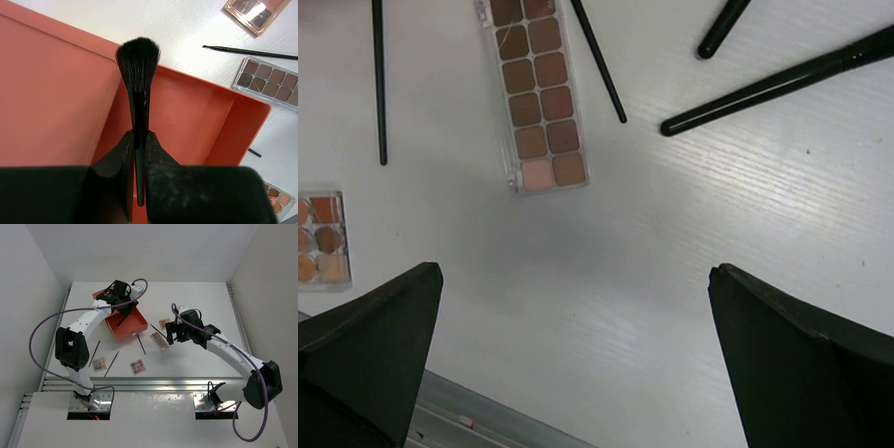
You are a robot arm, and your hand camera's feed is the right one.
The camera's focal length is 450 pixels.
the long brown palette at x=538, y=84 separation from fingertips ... 7 in
